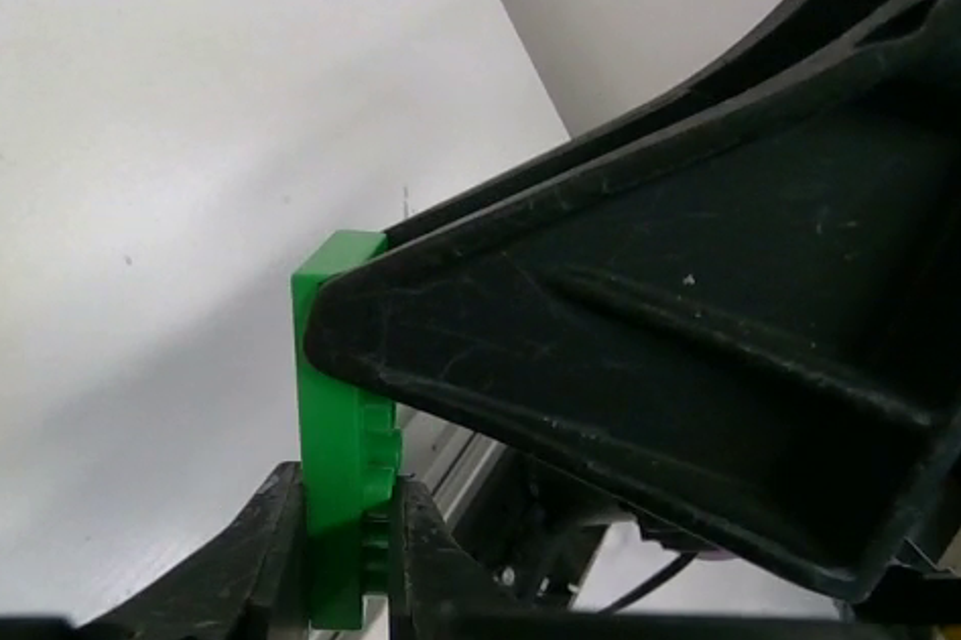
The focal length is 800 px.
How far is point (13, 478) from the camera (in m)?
0.288
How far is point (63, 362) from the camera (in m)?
0.309
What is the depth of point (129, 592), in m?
0.310
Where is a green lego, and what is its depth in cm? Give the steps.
Location: (346, 421)
Endpoints: (302, 433), (397, 428)
Span in the image = √((397 - 302)² + (433 - 428)²) = 95 px
True span ≈ 1.6 cm
Depth = focal length · true span / span in the image = 800 · 1.6 / 95 = 13.5 cm
